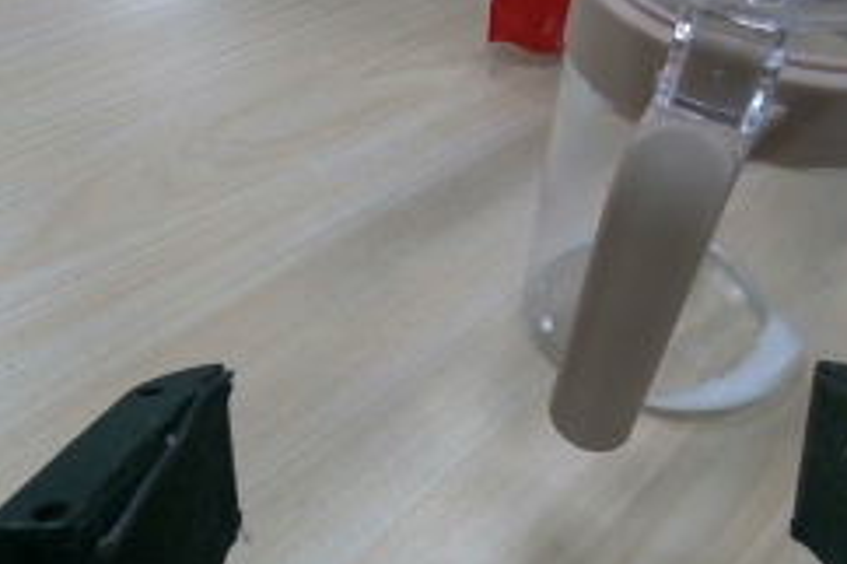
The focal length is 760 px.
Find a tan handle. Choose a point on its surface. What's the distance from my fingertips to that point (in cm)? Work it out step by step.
Where the fingertips would meet: pixel (523, 401), depth ≈ 11.4 cm
Tan handle: pixel (687, 148), depth ≈ 11.5 cm
Forward = object depth − fingertip depth = 11.5 − 11.4 = 0.1 cm
Right of the fingertips ≈ 2.5 cm
Down from the fingertips ≈ -3.8 cm
Distance = √(forward² + right² + down²) = √(0.1² + 2.5² + (-3.8)²) = 4.5 cm
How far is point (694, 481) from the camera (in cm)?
17.9
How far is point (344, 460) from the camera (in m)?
0.176
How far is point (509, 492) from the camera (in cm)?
17.4
